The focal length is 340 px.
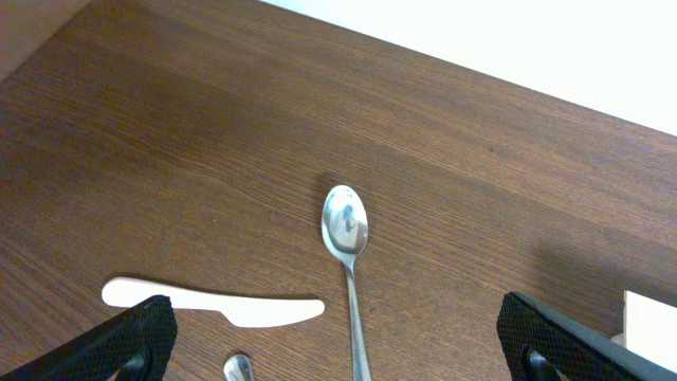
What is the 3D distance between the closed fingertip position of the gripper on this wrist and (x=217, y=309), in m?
0.21

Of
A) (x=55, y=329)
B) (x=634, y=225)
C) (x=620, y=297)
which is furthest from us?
(x=634, y=225)

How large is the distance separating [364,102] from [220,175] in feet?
0.56

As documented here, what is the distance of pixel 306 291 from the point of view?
287mm

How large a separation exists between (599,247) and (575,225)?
0.087ft

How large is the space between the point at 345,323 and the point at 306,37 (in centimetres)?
33.1

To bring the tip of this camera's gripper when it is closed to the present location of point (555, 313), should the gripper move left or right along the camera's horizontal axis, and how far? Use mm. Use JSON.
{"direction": "right", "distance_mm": 50}

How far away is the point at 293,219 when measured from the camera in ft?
1.03

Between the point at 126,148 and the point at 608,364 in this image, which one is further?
the point at 126,148

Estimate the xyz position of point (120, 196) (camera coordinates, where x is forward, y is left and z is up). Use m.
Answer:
(0.316, 0.204, -0.004)

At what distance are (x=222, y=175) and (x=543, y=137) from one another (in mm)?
339

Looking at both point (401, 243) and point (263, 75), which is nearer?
point (401, 243)

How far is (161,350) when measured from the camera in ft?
0.29

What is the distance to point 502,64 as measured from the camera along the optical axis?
39.4cm

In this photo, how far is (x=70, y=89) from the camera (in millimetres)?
367

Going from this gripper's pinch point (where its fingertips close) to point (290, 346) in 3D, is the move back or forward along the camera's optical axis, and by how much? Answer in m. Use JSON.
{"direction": "forward", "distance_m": 0.173}

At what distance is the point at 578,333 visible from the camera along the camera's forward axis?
0.223 ft

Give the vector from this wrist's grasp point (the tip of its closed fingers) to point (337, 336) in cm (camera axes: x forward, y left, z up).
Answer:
(17.8, 0.1, -8.1)

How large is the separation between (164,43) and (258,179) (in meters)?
0.22

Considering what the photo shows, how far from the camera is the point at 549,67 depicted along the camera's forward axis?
1.234ft

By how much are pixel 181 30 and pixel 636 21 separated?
479 millimetres

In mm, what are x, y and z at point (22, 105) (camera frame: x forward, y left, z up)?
(355, 331, 90)

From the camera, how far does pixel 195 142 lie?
34.5 centimetres

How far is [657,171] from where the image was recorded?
0.36 metres

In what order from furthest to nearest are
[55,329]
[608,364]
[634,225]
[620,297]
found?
[634,225], [620,297], [55,329], [608,364]

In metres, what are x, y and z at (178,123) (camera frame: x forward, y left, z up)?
(0.354, 0.168, 0.071)
